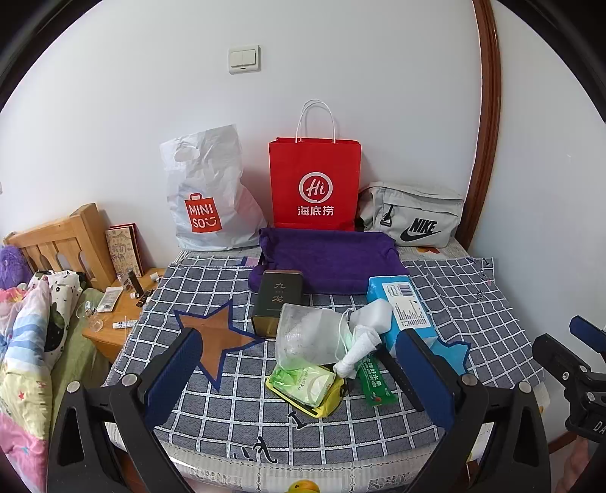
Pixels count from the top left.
Operator: which one closer to camera, the spot at pixel (236, 280) or the spot at pixel (101, 250)?
Robot: the spot at pixel (236, 280)
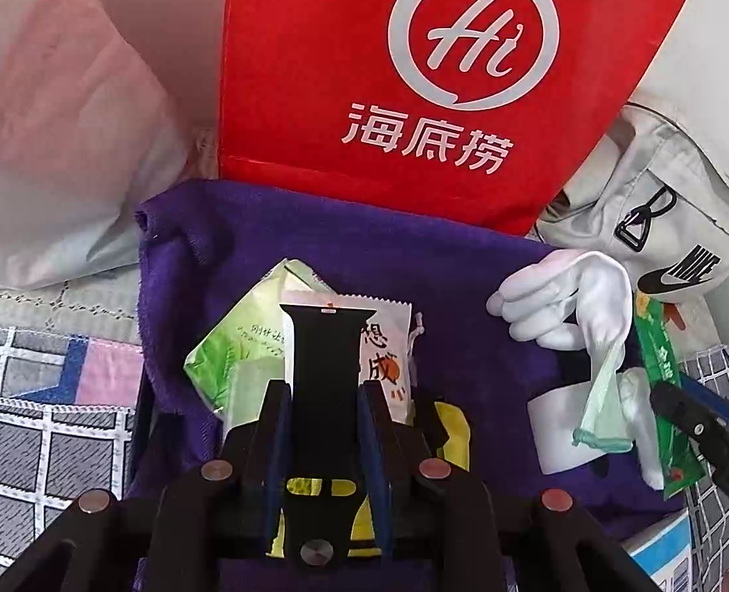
Operator: which one closer to camera, the spot at pixel (54, 149) or the spot at pixel (629, 77)?
Robot: the spot at pixel (54, 149)
